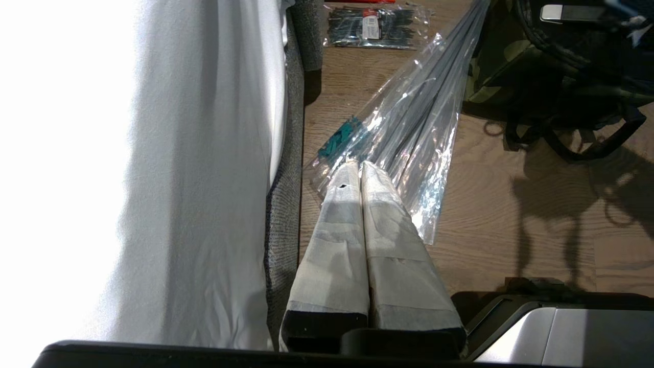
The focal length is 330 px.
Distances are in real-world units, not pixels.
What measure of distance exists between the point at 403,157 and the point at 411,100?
116 millimetres

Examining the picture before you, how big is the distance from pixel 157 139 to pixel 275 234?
0.232m

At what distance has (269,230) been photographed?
0.346 meters

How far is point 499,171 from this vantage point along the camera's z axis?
2.228 ft

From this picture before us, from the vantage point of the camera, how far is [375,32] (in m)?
0.728

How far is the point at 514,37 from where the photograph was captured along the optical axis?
21.09 inches

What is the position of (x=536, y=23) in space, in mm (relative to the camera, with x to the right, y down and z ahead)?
(333, -257, 524)

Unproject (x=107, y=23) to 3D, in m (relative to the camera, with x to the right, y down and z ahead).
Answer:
(-0.085, -0.064, 0.131)

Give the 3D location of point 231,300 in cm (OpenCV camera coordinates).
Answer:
(-6.8, 8.2, 24.0)

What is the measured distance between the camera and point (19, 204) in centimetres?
12.3

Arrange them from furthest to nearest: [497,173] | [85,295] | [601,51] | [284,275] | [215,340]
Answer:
[497,173] → [601,51] → [284,275] → [215,340] → [85,295]

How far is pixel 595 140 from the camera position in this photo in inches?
26.98

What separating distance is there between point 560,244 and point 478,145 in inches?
10.01

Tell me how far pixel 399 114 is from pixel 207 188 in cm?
53.5

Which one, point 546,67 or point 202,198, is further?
point 546,67

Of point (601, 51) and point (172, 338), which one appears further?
point (601, 51)

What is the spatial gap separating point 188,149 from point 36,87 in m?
0.061

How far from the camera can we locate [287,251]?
0.422 metres

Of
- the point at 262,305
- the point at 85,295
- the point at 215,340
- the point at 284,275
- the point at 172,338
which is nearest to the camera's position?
the point at 85,295

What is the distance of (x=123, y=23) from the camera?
0.134 m

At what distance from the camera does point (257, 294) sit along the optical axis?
299 millimetres

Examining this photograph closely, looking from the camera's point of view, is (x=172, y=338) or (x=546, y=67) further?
(x=546, y=67)

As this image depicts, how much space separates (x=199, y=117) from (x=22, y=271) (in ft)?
0.315
